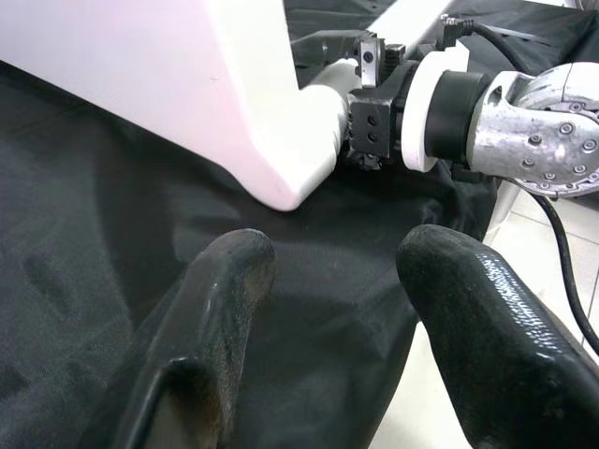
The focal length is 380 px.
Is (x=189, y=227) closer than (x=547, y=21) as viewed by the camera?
Yes

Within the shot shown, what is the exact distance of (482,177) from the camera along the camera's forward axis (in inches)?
8.95

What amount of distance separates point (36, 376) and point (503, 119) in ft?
0.75

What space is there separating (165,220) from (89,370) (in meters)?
0.09

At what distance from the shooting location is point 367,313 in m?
0.18

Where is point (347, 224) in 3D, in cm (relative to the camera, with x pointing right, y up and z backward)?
(2.6, -0.1, -22.2)

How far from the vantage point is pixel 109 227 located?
20.4 cm

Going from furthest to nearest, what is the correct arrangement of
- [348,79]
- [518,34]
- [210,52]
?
[518,34]
[348,79]
[210,52]

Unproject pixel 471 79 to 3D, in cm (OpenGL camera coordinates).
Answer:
(8.3, 7.0, -18.8)

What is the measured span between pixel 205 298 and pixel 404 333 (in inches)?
5.21

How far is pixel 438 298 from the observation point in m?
0.08

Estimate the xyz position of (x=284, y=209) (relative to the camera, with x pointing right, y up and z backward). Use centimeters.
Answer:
(-1.0, 0.8, -21.9)

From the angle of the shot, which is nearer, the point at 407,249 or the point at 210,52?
the point at 407,249

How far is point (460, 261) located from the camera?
73 millimetres

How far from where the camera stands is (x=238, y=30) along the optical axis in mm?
163

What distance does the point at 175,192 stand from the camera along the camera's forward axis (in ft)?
0.75

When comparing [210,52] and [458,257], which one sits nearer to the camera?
[458,257]

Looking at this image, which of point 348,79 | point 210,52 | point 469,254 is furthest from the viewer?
point 348,79

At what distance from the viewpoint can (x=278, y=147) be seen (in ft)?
0.66

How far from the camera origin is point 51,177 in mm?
229

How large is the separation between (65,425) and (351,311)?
12.1cm

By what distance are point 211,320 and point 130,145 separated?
22.6 cm
